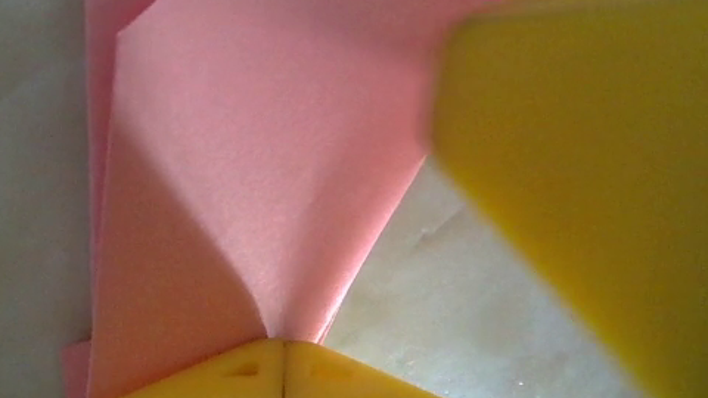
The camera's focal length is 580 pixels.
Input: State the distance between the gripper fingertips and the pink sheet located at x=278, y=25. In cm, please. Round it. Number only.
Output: 5
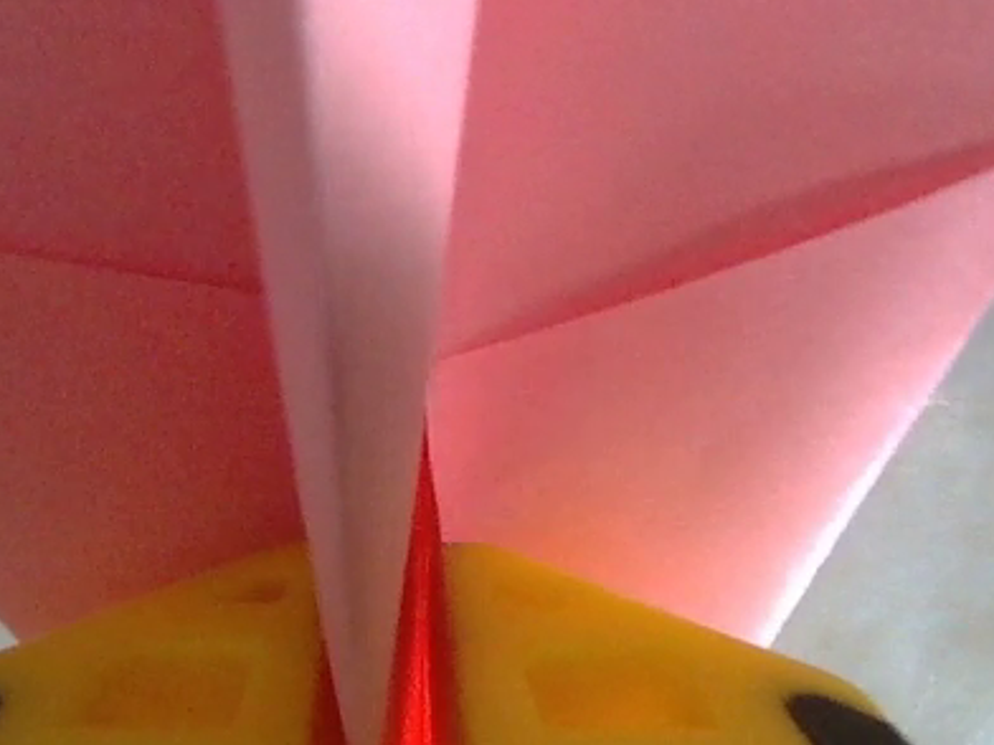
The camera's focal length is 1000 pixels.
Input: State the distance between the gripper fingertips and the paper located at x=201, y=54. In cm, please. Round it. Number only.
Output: 5
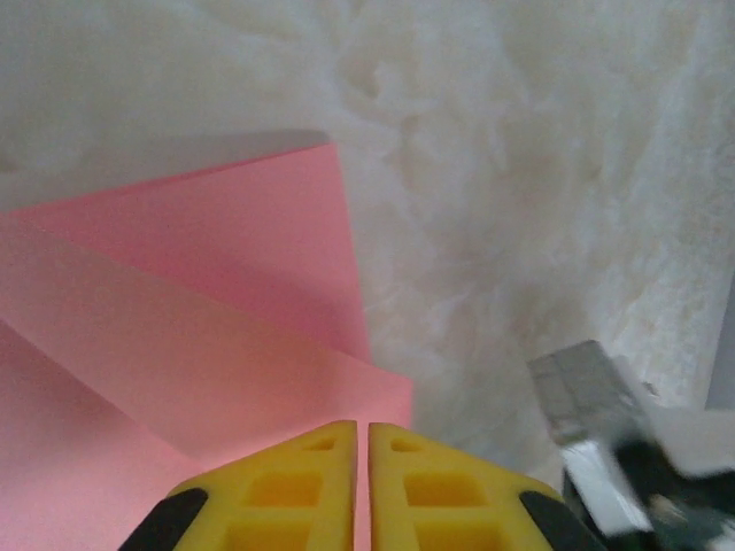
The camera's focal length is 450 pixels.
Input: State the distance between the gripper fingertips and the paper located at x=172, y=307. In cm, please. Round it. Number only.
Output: 5
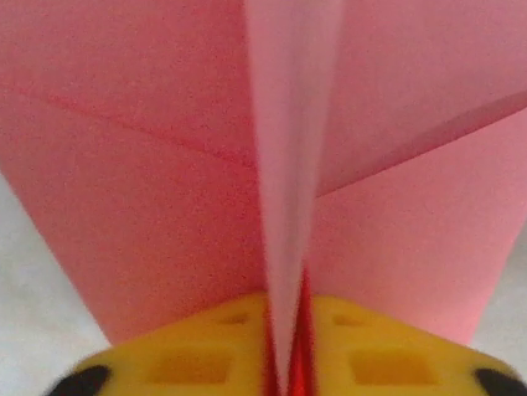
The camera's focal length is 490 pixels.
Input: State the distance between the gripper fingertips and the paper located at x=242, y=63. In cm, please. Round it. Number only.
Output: 5
